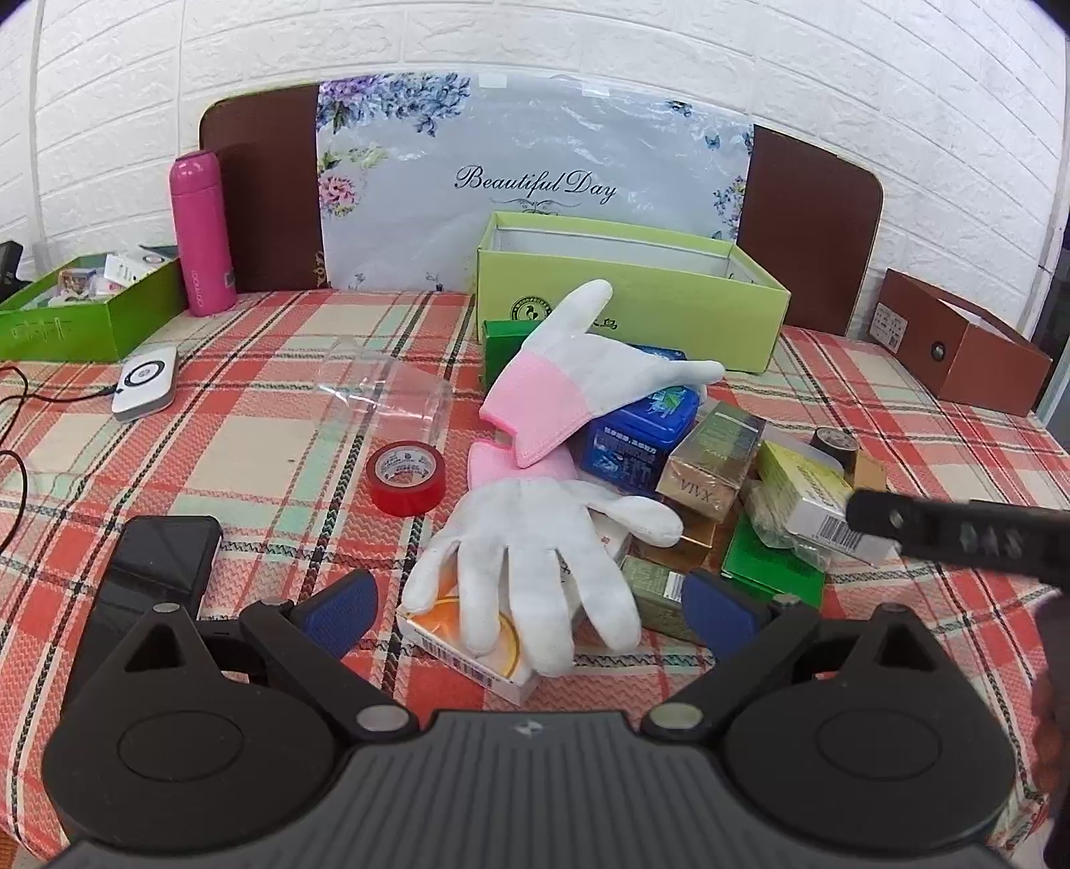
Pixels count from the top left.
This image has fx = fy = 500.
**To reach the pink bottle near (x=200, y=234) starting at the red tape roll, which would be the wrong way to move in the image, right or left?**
right

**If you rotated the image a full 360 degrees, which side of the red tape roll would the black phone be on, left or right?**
left

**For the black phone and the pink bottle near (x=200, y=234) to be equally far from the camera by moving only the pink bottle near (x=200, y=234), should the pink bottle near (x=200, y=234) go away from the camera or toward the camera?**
toward the camera

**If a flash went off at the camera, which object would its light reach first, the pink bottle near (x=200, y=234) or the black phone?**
the black phone

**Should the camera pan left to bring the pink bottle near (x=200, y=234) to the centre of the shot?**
yes

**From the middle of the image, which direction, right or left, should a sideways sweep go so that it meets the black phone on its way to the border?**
left

